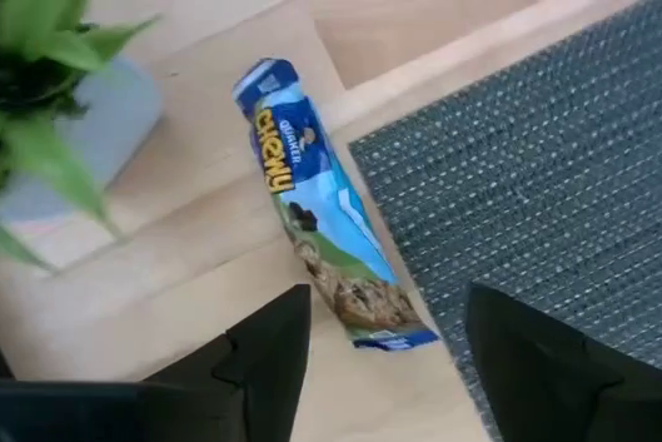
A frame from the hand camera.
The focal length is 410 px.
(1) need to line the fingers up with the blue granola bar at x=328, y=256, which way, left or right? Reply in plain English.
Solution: That's left.
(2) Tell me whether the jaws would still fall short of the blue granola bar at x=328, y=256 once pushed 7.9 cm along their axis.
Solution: No.
